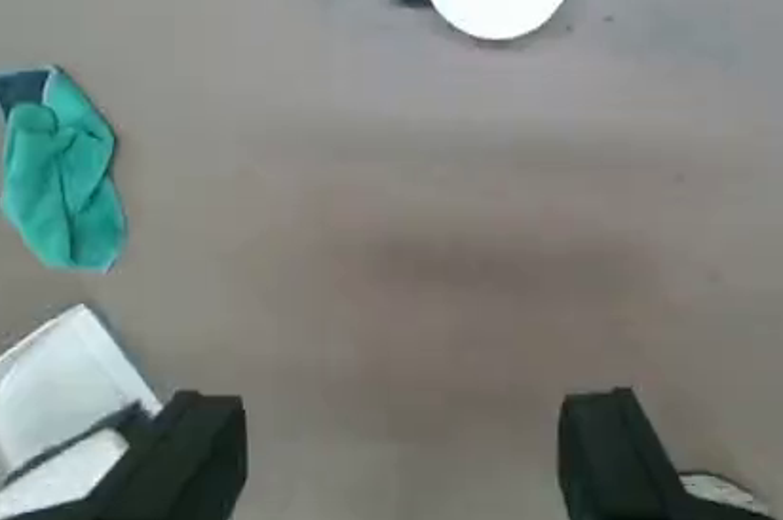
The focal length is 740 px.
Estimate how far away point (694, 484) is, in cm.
61.6
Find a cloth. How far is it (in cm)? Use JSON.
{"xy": [61, 171], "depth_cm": 56.2}
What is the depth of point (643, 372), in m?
0.611
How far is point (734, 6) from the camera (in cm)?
54.7
